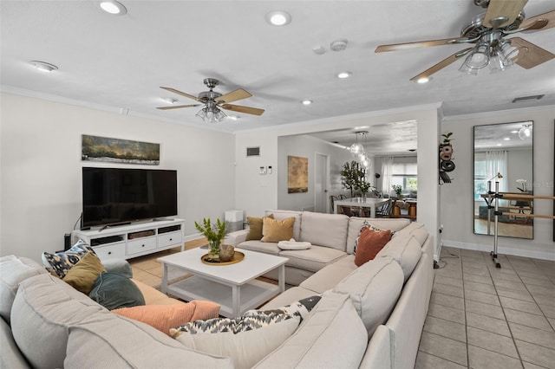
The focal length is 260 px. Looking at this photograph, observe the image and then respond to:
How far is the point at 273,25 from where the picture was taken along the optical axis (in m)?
2.00

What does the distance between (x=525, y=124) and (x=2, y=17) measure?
6754 mm

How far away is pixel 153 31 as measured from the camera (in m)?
2.09

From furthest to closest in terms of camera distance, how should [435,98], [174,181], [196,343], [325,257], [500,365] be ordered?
[174,181], [435,98], [325,257], [500,365], [196,343]

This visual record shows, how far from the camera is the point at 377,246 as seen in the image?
2490 mm

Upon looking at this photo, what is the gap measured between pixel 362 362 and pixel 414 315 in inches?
38.2

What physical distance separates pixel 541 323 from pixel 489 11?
108 inches

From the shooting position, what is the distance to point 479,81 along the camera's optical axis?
3.21 meters

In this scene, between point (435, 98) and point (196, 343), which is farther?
point (435, 98)

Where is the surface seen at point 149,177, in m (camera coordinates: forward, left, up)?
(4.48, 2.21, 0.13)

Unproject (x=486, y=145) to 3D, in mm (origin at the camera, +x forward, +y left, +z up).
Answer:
(4746, -3824, 723)

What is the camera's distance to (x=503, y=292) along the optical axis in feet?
10.00

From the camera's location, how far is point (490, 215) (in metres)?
4.73

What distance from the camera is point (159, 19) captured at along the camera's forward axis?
6.35 ft

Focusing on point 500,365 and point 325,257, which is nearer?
point 500,365

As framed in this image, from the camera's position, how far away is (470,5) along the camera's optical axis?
177cm

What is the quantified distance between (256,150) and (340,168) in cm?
391

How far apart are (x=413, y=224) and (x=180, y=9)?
119 inches

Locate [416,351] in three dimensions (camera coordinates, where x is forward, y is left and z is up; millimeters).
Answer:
(1847, -993, -1191)

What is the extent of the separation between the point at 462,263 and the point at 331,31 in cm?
402

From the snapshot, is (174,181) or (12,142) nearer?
(12,142)

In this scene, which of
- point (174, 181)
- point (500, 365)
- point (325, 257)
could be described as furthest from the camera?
point (174, 181)

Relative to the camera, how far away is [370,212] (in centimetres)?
580
